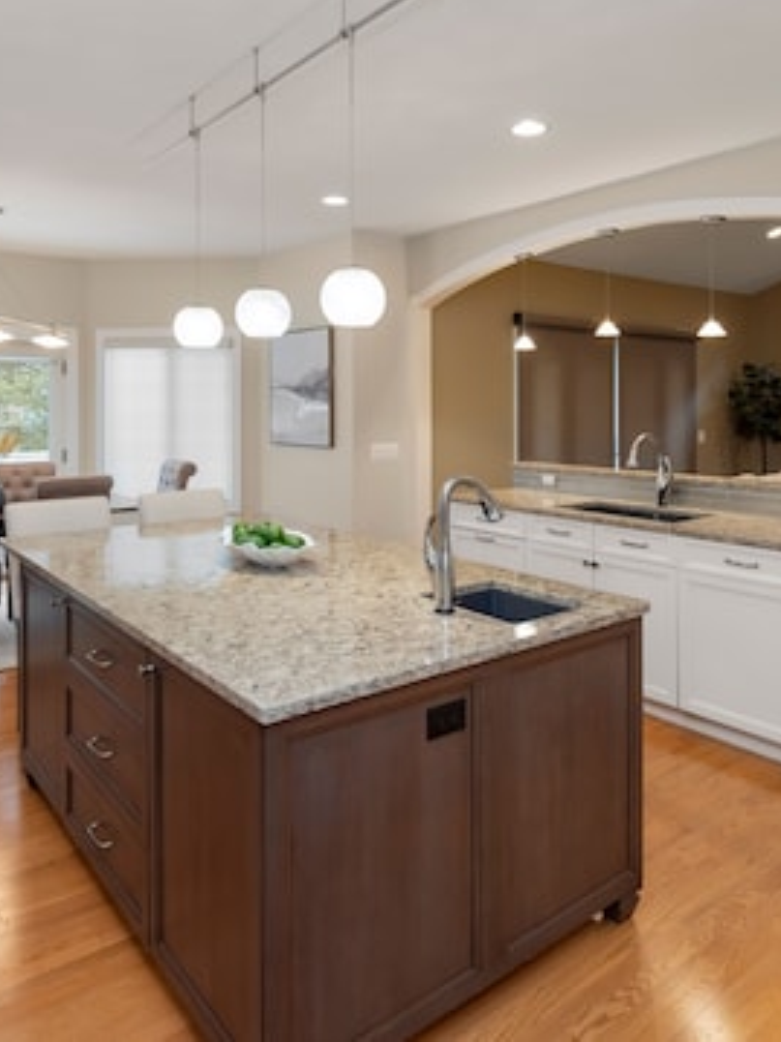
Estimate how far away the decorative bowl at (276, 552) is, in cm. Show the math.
Edges: (225, 546), (317, 546)
Physical size: about 30.5 cm
Size in pixels = 317 - 225 = 92 px
Focal length: about 830 px
Distance = focal length * physical size / size in pixels = 830 * 30.5 / 92 = 275.2 cm
